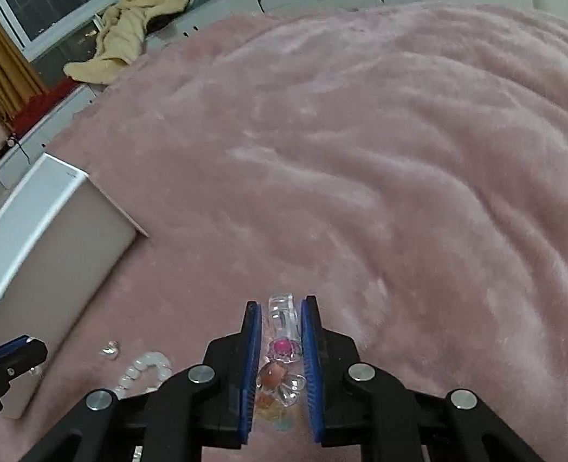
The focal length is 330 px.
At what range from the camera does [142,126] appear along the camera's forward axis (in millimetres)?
506

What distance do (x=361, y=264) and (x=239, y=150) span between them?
8.32 inches

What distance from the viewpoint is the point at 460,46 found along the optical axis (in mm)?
305

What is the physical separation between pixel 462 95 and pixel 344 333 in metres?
0.229

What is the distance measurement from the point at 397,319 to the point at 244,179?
0.657 feet

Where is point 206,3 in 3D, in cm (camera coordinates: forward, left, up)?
(171.9, 49.5, 144.3)

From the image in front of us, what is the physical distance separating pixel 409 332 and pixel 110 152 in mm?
523

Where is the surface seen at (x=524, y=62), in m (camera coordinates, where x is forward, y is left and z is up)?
(0.240, -0.245, 0.170)

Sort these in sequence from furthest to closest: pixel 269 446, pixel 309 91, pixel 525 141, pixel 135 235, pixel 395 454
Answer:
pixel 309 91 → pixel 135 235 → pixel 525 141 → pixel 269 446 → pixel 395 454

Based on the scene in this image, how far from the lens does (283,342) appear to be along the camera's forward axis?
0.401ft

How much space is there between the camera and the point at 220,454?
0.519ft

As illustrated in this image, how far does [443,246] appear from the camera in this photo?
18.5cm

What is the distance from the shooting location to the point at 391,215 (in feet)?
0.714

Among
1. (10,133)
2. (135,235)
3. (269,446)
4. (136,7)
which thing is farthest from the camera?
(136,7)

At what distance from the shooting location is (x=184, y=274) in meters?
0.269

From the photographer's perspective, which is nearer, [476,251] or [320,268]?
[476,251]

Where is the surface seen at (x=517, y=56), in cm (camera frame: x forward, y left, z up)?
(25.0, -24.7, 18.2)

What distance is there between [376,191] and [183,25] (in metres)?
2.004

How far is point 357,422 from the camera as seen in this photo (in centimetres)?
6.4

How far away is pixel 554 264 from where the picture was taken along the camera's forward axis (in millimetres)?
141

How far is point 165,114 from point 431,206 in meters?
0.452

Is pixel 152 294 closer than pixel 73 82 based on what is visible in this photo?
Yes

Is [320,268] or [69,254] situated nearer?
[320,268]
